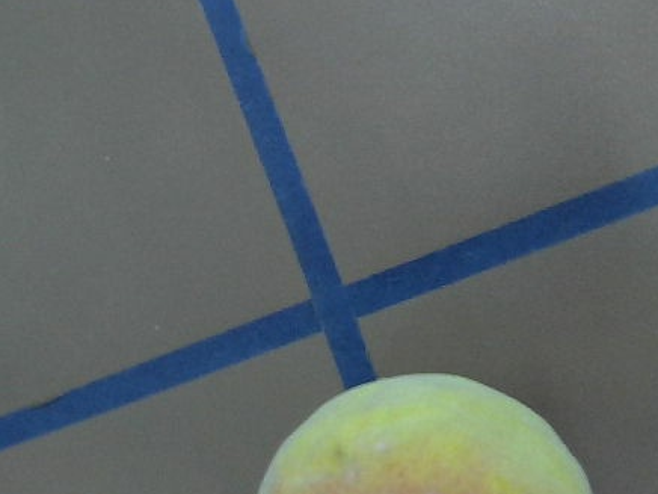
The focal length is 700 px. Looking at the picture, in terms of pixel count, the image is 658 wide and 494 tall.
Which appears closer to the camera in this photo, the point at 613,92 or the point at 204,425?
the point at 613,92

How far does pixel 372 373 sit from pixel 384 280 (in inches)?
1.04

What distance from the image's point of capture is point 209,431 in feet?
0.683

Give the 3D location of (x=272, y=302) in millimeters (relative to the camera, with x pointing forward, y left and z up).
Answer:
(205, 17, -16)

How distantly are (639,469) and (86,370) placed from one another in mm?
159

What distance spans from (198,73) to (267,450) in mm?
114

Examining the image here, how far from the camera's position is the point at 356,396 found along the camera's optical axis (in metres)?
0.162

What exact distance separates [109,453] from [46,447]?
0.021 metres

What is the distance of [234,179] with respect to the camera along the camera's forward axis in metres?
0.208

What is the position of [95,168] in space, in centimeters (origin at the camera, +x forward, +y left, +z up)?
(21.8, 7.3, 2.5)

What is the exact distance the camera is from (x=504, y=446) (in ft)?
0.465

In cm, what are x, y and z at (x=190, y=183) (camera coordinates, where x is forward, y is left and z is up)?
(21.1, 4.2, 1.9)

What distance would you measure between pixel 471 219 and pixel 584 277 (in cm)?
3.3

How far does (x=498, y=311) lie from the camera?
0.628 ft

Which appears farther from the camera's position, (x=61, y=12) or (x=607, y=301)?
(x=61, y=12)

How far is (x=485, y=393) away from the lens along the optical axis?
161 millimetres

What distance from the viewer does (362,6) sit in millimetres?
201

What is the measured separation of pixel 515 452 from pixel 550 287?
0.199 feet

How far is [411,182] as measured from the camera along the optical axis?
19.7cm

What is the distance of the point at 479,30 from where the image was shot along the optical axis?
194 mm

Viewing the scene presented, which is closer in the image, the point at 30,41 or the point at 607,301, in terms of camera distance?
the point at 607,301
